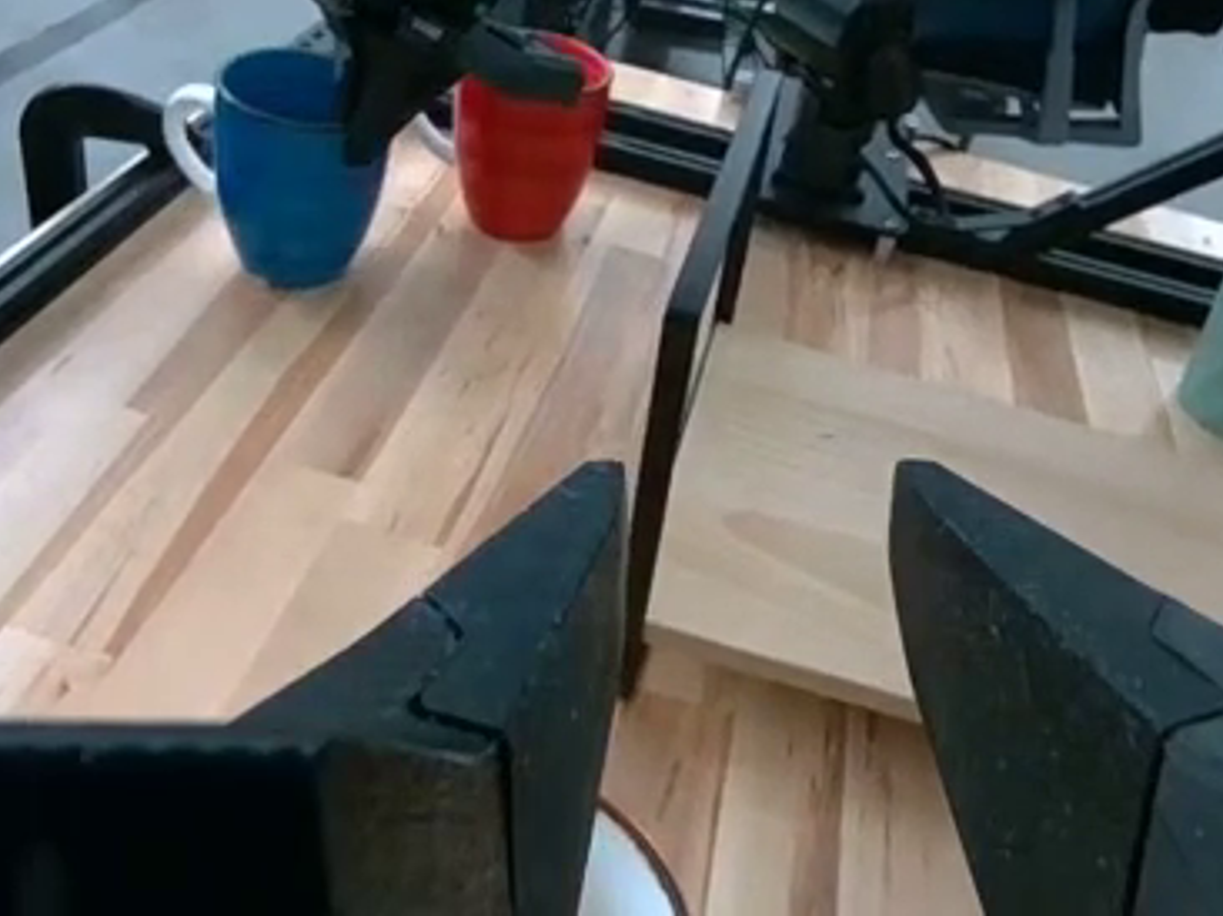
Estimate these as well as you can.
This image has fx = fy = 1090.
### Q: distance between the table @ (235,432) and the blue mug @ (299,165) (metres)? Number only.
0.132

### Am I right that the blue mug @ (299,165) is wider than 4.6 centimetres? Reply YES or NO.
YES

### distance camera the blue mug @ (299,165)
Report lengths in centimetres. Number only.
52.2

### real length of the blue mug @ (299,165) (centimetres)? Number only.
12.7

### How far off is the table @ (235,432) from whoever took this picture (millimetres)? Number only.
486

